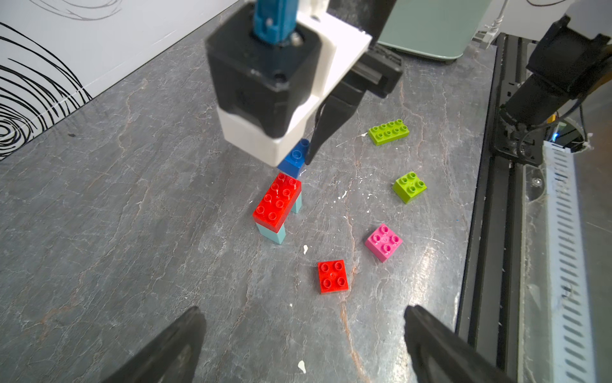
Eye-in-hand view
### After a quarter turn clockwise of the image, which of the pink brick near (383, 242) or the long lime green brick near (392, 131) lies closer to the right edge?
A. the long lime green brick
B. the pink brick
A.

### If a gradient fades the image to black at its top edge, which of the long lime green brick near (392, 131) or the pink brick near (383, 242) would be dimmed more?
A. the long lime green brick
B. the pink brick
A.

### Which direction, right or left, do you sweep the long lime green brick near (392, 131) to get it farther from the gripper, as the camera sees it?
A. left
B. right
B.

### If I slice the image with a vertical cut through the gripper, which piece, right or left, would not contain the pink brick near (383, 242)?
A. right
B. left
B.

